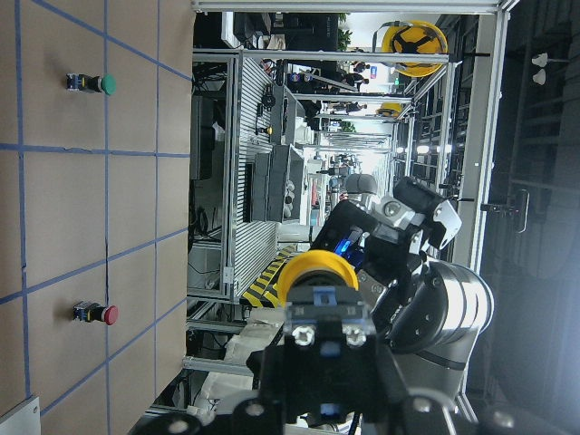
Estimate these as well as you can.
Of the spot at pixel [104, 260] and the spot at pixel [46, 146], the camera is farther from the spot at pixel [104, 260].
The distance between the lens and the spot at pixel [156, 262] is 47.0 inches.
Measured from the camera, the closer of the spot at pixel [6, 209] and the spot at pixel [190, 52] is the spot at pixel [6, 209].
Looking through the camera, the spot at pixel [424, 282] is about 11.7 inches away.
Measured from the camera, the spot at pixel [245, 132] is 82.7 inches away.
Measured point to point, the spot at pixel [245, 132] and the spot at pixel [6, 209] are 59.7 inches apart.
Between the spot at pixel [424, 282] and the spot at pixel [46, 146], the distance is 27.6 inches.
